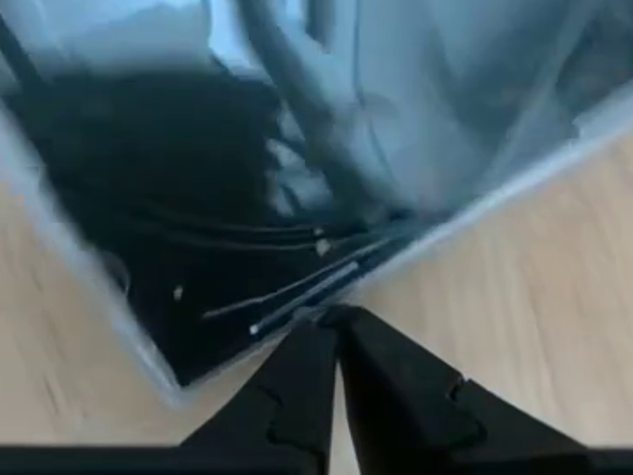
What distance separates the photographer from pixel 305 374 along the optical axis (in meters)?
0.076

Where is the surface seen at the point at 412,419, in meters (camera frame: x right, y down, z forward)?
(0.011, 0.021, 0.067)

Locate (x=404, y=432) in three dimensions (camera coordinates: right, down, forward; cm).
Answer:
(1.1, 2.4, 7.0)

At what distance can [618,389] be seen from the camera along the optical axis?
119mm

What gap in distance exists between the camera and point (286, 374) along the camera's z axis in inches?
2.98

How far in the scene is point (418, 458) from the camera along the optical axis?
0.065 meters

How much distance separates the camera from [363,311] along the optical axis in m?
0.104

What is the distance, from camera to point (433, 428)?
63 millimetres

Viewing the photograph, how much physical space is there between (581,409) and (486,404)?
0.199ft

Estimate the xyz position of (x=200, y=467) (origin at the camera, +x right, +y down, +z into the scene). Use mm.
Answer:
(-7, 14, 34)

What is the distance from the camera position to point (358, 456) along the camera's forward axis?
0.093 meters

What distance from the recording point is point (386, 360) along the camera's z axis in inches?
3.22

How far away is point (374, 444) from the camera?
83 millimetres
